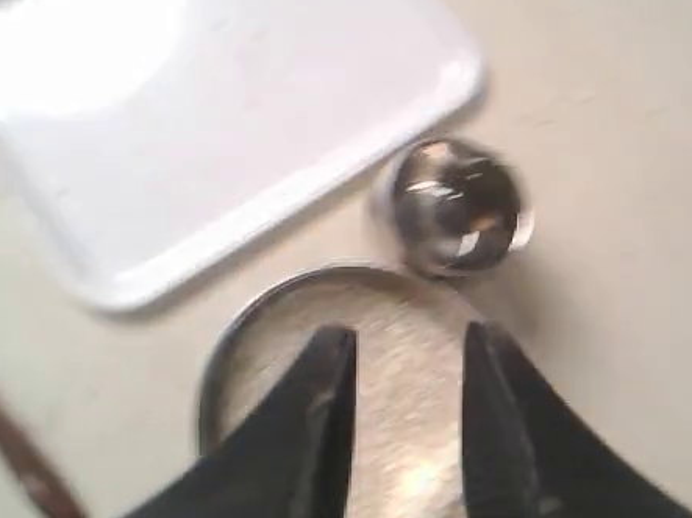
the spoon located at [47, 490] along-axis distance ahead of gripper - 185 mm
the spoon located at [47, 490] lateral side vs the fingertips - Left
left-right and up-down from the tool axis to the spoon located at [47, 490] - Left: 168 mm and down: 190 mm
